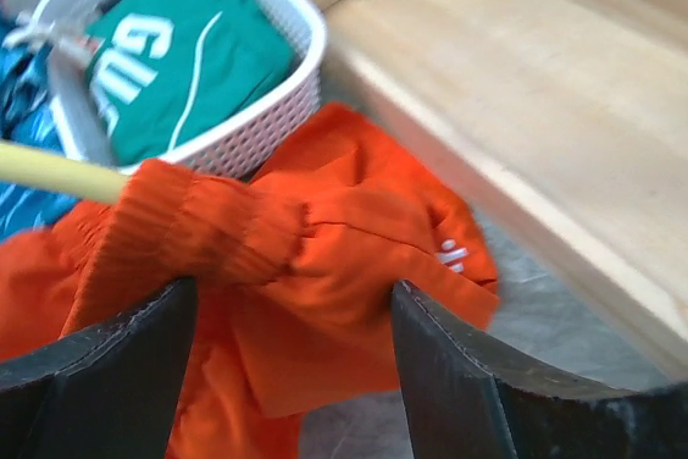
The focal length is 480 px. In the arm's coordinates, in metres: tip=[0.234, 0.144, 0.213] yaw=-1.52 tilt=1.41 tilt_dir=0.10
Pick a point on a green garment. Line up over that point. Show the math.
Green garment: at (190, 53)
Spot straight below the gripper: (290, 290)
Offset right in the image ≈ -0.155 m
Offset up in the image ≈ 0.321 m
Image right, in the arm's axes = (cos(yaw), sin(yaw)) = (cos(-1.52), sin(-1.52)) = (0.051, -0.999)
Image up, in the arm's axes = (-sin(yaw), cos(yaw)) = (0.999, 0.051)
Move = offset right × image right + offset up × image up = -0.155 × (0.051, -0.999) + 0.321 × (0.999, 0.051) = (0.313, 0.171) m
Goal = tip + move = (0.234, 0.144) + (0.313, 0.171) = (0.547, 0.315) m
Length of the move = √(0.313² + 0.171²) = 0.357 m
Lined up before moving (within 0.02 m)? 0.357 ≥ 0.02, so no
